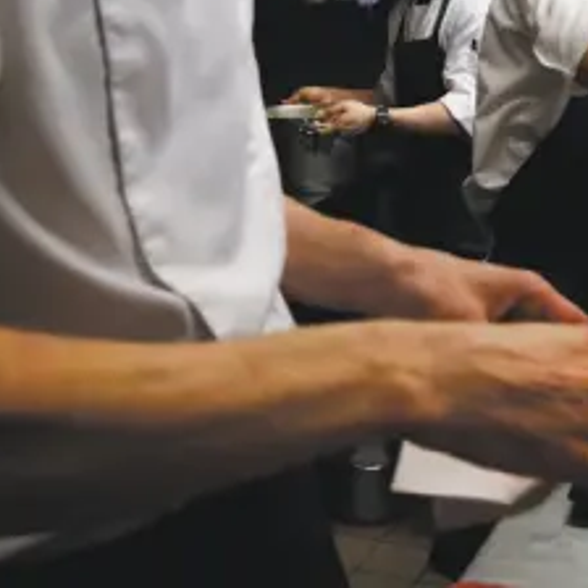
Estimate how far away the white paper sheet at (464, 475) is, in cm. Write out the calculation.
Opposite edges: (401, 446), (540, 484)
Real size: about 8.7 cm
Size in pixels = sqrt((540 - 401)^2 + (484 - 446)^2) = 144 px
Focal length: about 1230 px
Depth = focal length * real size / size in pixels = 1230 * 8.7 / 144 = 74.3 cm
